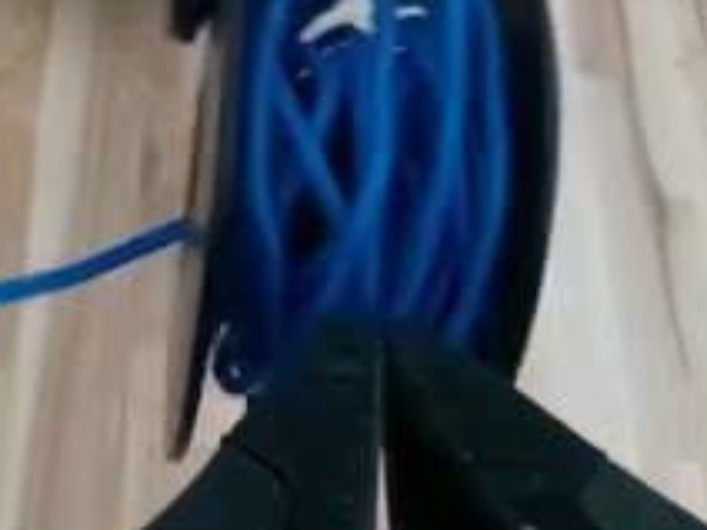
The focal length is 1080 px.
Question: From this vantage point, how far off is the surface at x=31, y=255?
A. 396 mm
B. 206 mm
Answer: A. 396 mm

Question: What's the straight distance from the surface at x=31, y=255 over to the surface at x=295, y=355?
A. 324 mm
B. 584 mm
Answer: A. 324 mm

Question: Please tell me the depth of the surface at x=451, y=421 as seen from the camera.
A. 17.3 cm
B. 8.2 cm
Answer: B. 8.2 cm

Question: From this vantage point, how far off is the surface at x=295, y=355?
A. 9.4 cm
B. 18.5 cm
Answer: A. 9.4 cm

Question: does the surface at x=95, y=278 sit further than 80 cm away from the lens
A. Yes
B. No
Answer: B. No

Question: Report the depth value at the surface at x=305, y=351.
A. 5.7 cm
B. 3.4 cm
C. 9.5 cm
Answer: C. 9.5 cm

